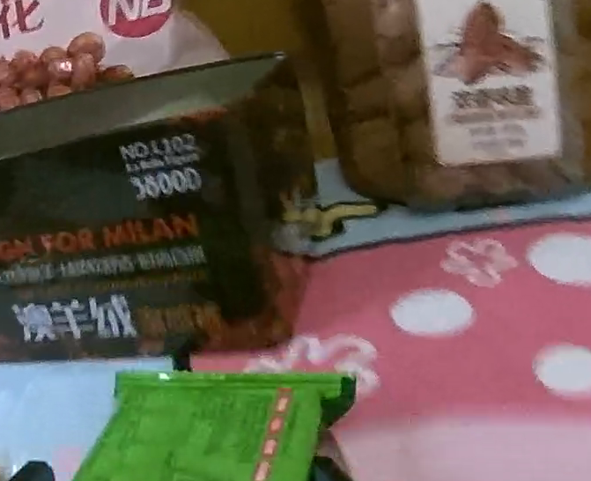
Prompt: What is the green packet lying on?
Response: A pink and light blue patterned cloth.

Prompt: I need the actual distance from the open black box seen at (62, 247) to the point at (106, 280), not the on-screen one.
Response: 1.9 centimeters

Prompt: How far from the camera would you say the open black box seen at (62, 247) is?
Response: 21.2 centimeters

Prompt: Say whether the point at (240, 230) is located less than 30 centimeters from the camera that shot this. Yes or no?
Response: yes

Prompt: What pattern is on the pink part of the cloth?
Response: It has white oval dots and pale flower-like outlines.

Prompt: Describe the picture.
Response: A dark box with printed text, a shiny green packet, a clear container of brown items with a white label, and a bag picturing reddish-brown nuts sit on a colorful patterned cloth.

